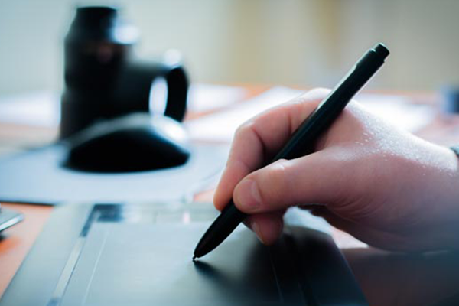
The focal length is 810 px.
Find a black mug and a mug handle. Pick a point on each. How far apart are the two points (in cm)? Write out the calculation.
Black mug: pixel (111, 73), depth ~ 72.6 cm
Mug handle: pixel (177, 92), depth ~ 74.7 cm
Offset in the image plane ~ 6.0 cm
Depth offset = 74.7 - 72.6 = 2.1 cm
Total distance = sqrt(offset in the image plane**2 + depth offset**2) = sqrt(6.0**2 + 2.1**2) = 6.4 cm
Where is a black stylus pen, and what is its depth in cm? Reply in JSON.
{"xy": [301, 138], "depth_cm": 45.9}
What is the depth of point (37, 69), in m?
1.04
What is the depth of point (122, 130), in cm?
61.4
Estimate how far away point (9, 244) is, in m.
0.47
